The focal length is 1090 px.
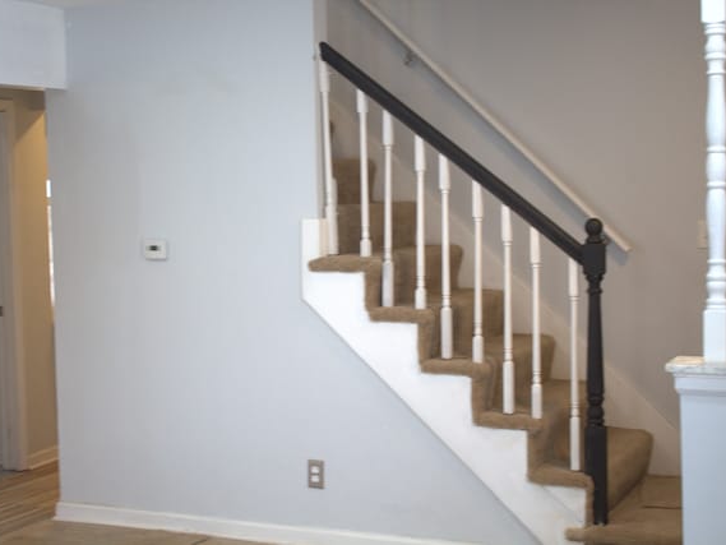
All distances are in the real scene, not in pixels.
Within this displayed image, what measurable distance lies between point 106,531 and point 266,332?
1169 millimetres

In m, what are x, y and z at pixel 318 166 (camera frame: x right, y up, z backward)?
(-0.18, 0.43, -4.38)

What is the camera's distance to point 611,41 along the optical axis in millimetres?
4646

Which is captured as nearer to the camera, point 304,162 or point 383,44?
point 304,162

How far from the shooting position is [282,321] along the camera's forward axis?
176 inches

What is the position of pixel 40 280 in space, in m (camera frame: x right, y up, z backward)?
(-1.80, -0.04, -6.04)

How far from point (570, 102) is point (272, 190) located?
4.52 ft

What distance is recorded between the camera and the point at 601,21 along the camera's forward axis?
466cm

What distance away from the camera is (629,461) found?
14.0 ft

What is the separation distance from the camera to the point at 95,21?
4.78 m

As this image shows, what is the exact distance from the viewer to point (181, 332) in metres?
4.69

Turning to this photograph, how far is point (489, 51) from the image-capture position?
491 cm

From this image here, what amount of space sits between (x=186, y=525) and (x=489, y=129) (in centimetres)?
221

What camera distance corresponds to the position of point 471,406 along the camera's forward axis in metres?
4.10

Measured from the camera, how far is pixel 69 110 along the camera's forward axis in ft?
16.0

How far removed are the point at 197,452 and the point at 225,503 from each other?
25 cm

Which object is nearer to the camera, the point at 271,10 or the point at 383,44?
the point at 271,10

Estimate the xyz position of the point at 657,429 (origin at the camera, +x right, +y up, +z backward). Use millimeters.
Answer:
(1260, -671, -4660)

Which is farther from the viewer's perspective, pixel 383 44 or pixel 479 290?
pixel 383 44

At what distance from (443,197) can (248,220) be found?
892mm

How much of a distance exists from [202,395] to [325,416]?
595 millimetres
